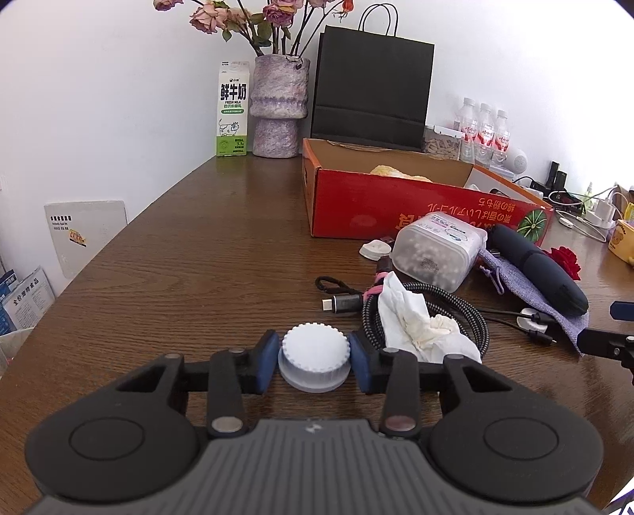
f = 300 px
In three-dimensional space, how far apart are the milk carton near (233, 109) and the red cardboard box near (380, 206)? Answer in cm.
Between the milk carton near (233, 109) and the red cardboard box near (380, 206), the distance is 48.7 cm.
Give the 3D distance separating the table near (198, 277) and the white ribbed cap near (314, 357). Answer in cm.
Between the table near (198, 277) and the white ribbed cap near (314, 357), the distance is 13.3 cm.
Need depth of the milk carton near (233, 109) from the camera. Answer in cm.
Seen from the camera, the milk carton near (233, 109) lies at a depth of 58.3 cm.
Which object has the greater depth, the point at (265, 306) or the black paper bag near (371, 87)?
Out of the point at (265, 306) and the black paper bag near (371, 87), the one further from the camera is the black paper bag near (371, 87).
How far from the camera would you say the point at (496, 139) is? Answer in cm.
In camera coordinates, the point at (496, 139) has a depth of 65.8 cm.
